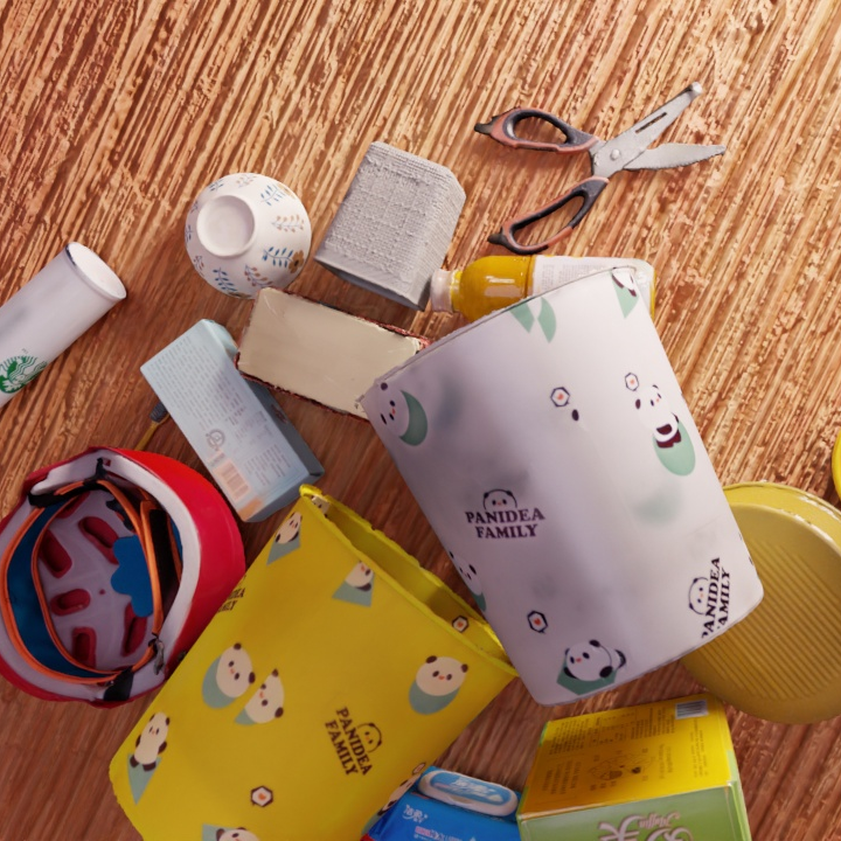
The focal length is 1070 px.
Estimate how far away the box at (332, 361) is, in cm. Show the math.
Edges: (253, 300), (411, 357)
Physical size across the view: about 14.3 cm
Size in the image = sqrt((411 - 253)^2 + (357 - 300)^2) = 168 px
Depth = focal length * physical size / size in the image = 1070 * 14.3 / 168 = 91.1 cm
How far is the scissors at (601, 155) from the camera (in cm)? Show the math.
Edges: (474, 126), (699, 95)
Physical size across the view: about 19.8 cm
Size in the image = sqrt((699 - 474)^2 + (126 - 95)^2) = 227 px
Depth = focal length * physical size / size in the image = 1070 * 19.8 / 227 = 93.3 cm
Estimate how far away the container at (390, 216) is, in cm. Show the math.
Edges: (422, 158), (366, 290)
Physical size across the view: about 12.3 cm
Size in the image = sqrt((422 - 366)^2 + (290 - 158)^2) = 143 px
Depth = focal length * physical size / size in the image = 1070 * 12.3 / 143 = 92.0 cm
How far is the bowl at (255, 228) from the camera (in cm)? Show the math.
Edges: (184, 235), (312, 235)
Physical size across the view: about 11.4 cm
Size in the image = 312 - 184 = 128 px
Depth = focal length * physical size / size in the image = 1070 * 11.4 / 128 = 95.3 cm
